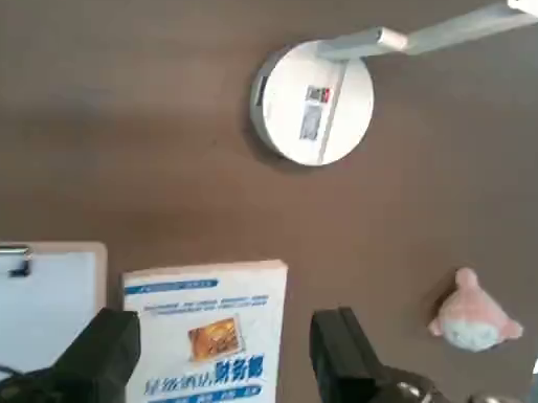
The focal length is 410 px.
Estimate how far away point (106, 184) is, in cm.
37.1
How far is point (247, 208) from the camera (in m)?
0.424
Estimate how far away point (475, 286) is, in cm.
52.9
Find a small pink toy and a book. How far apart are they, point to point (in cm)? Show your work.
Small pink toy: pixel (474, 317), depth ≈ 49.7 cm
Book: pixel (208, 337), depth ≈ 43.1 cm
Offset across the image ≈ 32.1 cm
Depth offset = 49.7 − 43.1 = 6.6 cm
Distance = √(offset across the image² + depth offset²) = √(32.1² + 6.6²) = 32.8 cm
